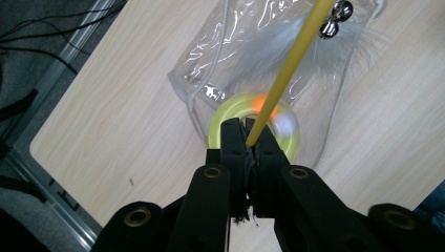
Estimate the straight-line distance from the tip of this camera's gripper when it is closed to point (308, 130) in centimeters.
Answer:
29.3

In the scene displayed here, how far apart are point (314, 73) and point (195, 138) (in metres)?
0.227

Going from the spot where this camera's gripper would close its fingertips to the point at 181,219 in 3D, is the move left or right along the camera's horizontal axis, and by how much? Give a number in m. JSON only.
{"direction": "left", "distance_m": 0.019}

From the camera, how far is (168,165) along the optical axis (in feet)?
1.368

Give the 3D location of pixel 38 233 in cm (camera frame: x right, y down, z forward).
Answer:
(-99.6, 58.0, 122.2)

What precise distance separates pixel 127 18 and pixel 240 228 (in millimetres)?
434

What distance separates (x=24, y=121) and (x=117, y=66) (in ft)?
3.916

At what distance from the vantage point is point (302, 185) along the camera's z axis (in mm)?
68

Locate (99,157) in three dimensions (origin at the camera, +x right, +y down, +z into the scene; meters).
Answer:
(-0.240, 0.062, 0.441)

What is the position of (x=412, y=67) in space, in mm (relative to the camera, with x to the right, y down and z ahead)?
(294, -90, 349)

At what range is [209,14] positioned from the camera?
396mm

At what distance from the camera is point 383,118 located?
1.167 ft

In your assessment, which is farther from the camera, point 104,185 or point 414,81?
point 104,185

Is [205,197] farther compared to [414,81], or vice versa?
[414,81]

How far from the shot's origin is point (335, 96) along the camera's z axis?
1.204ft

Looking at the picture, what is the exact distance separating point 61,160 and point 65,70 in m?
0.944

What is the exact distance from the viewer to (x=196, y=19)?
1.313 ft

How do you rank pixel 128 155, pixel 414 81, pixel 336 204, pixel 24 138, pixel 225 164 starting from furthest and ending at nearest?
pixel 24 138 > pixel 128 155 > pixel 414 81 > pixel 225 164 > pixel 336 204

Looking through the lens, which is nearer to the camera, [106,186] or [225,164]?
[225,164]

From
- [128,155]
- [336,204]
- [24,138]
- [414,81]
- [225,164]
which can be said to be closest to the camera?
[336,204]

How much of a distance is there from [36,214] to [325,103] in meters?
1.542

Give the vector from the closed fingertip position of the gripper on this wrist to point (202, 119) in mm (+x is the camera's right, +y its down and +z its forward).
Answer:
(-44, -20, 290)

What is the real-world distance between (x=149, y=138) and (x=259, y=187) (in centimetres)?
36.9

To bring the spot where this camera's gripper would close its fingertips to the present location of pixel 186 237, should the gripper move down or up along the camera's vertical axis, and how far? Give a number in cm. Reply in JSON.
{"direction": "down", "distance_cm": 1.7}

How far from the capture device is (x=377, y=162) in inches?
14.12

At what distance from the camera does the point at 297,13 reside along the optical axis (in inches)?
14.69

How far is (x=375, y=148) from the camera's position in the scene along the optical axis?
359 mm
